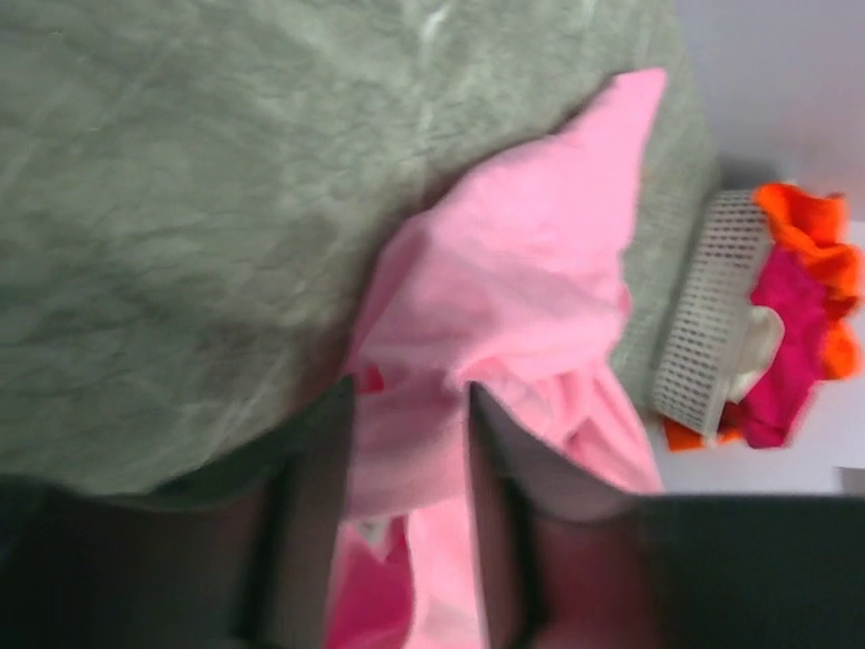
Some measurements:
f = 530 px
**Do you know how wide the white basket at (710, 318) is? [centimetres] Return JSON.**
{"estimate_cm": 8.2}

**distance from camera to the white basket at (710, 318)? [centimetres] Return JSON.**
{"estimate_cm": 64.6}

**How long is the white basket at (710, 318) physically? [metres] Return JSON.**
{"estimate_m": 0.301}

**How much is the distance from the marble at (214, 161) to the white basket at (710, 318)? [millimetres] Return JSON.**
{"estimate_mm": 644}

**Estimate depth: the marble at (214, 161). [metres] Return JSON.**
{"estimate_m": 0.145}

